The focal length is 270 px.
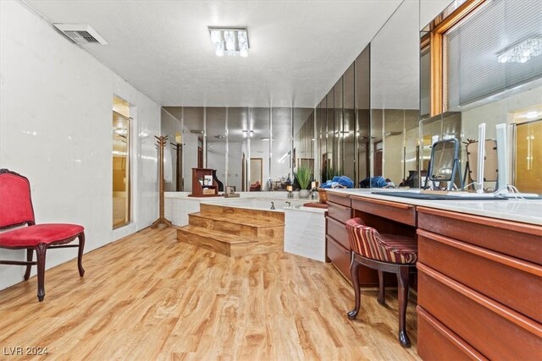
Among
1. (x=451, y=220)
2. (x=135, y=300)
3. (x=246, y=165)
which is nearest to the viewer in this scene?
(x=451, y=220)

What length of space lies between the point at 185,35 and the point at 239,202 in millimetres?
3698

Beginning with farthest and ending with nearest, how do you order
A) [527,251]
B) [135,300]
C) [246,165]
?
[246,165] > [135,300] > [527,251]

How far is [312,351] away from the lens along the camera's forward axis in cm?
155

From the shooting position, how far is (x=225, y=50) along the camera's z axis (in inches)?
137

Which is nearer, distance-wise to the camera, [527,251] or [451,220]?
[527,251]

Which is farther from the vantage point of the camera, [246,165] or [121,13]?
[246,165]

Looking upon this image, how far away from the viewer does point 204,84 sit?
493 cm

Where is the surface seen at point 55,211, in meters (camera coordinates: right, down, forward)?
(-2.43, 0.35, 3.08)

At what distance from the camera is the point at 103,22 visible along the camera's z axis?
2990mm

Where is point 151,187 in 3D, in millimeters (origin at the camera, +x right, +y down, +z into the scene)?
(-2555, 144, 5824)

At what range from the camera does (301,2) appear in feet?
8.75

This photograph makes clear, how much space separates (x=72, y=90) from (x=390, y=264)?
13.0 feet

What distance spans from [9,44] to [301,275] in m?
3.51

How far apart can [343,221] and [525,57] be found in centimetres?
174

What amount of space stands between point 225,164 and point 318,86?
305cm

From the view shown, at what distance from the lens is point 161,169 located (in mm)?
5805

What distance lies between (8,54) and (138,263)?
240 centimetres

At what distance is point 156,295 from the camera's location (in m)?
2.32

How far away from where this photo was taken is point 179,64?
407 centimetres

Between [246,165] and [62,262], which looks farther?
[246,165]

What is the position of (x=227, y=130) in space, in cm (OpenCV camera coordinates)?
(-111, -127, 695)

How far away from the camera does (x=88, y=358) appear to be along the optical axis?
4.86 feet
